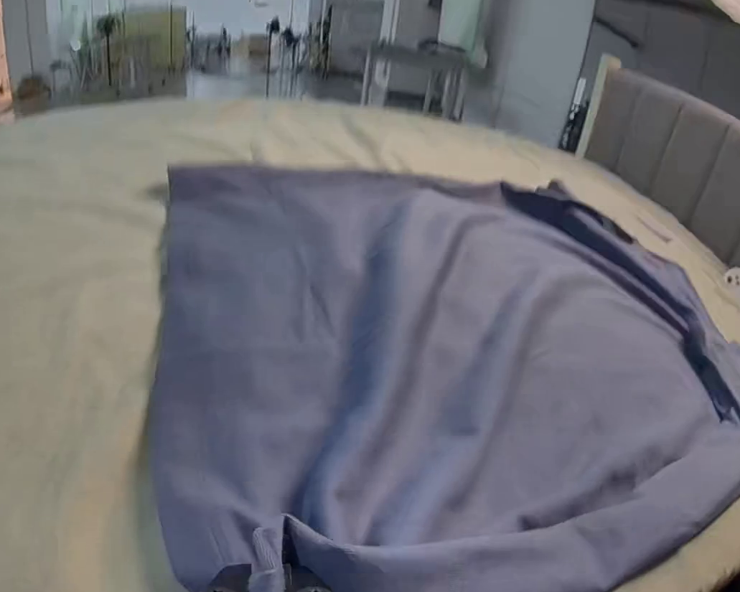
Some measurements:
**Please compute the straight-line distance between point (153, 417) and point (439, 520).
A: 125 millimeters B: 264 millimeters**
A

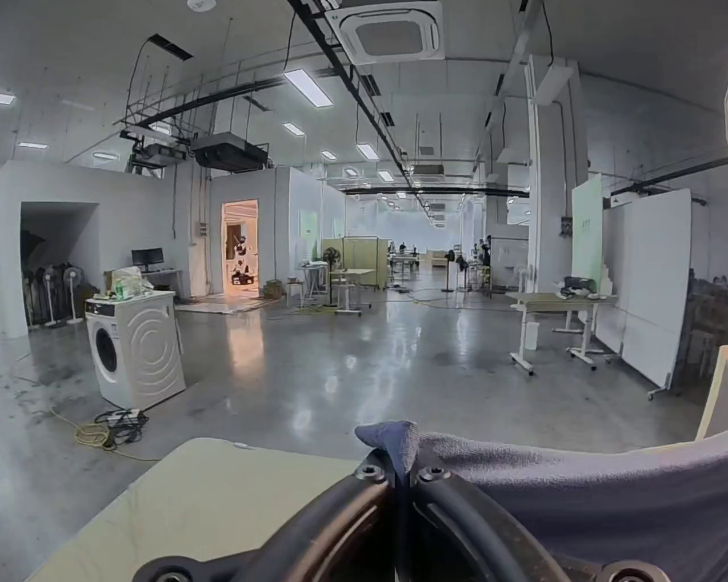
**Please compute the straight-line distance between point (595, 366) and point (343, 209).
A: 9097 millimeters B: 4197 millimeters C: 6179 millimeters D: 2850 millimeters**
C

